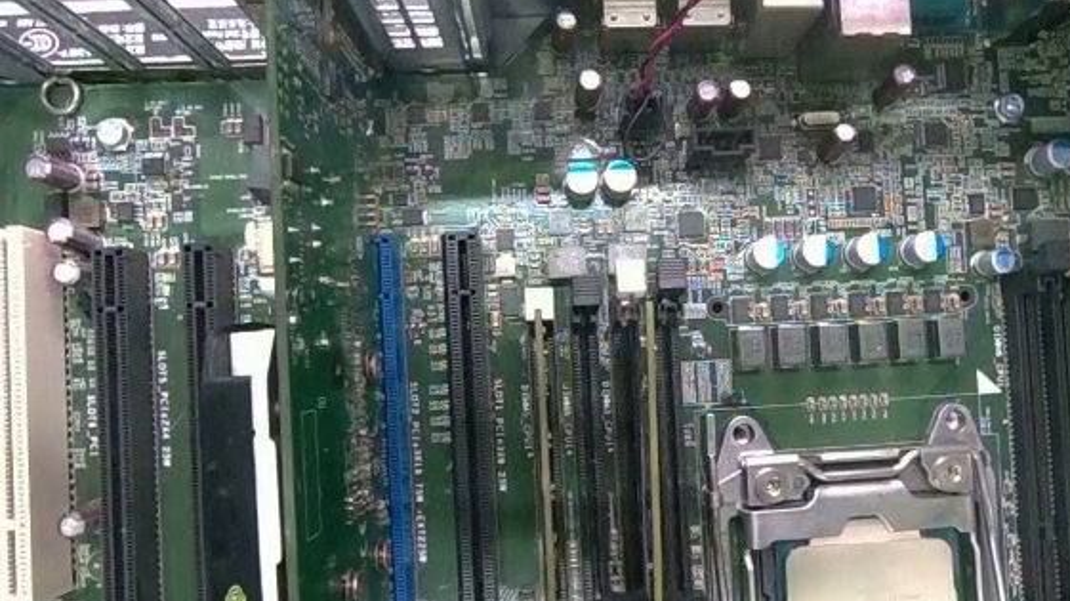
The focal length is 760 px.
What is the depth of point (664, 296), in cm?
17.8
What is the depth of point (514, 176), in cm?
19.1
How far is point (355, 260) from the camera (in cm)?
15.6
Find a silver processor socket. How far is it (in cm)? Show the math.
Position in the image: (870, 586)
Endpoints: (711, 579), (1001, 565)
Apparent size = sqrt((1001 - 711)^2 + (579 - 565)^2) = 290 px
Actual size: about 7.4 cm
Depth = focal length * actual size / apparent size = 760 * 7.4 / 290 = 19.4 cm
